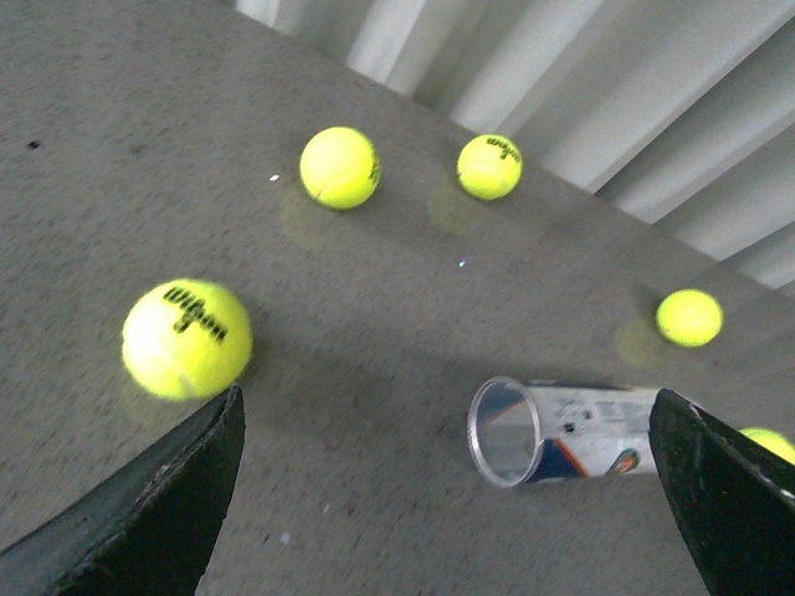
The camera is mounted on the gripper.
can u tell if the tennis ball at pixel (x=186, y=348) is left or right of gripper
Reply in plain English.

Relative to the gripper, the tennis ball at pixel (x=186, y=348) is on the left.

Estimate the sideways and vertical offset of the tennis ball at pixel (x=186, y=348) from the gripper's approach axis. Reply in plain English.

The sideways and vertical offset from the gripper's axis to the tennis ball at pixel (x=186, y=348) is 117mm left and 78mm down.

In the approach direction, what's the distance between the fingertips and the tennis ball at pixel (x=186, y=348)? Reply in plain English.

Moving straight along its axis, the tool tip reaches the level of the tennis ball at pixel (x=186, y=348) after 133mm.

